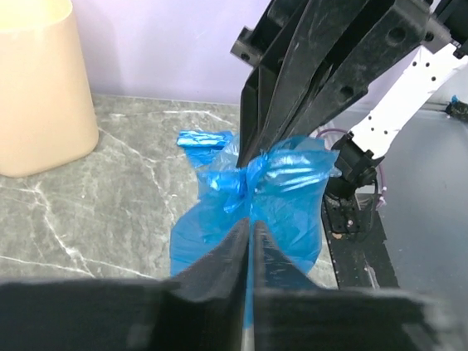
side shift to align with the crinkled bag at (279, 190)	0.013 m right
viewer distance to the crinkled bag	0.170 m
